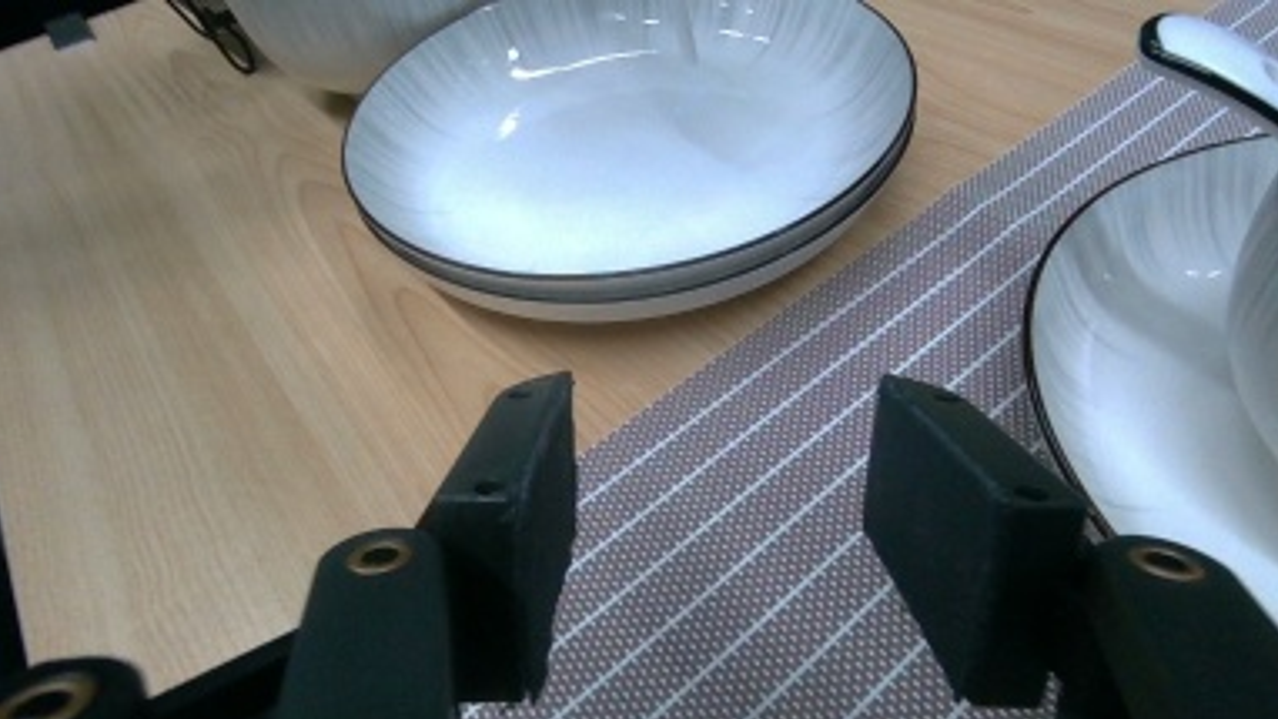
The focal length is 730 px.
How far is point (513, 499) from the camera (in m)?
0.075
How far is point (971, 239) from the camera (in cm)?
22.3
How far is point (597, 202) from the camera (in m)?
0.242
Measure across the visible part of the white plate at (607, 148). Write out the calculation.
Real size: about 16.5 cm
Opposite edges: (346, 153), (898, 153)
Size in pixels = 898 - 346 = 552 px
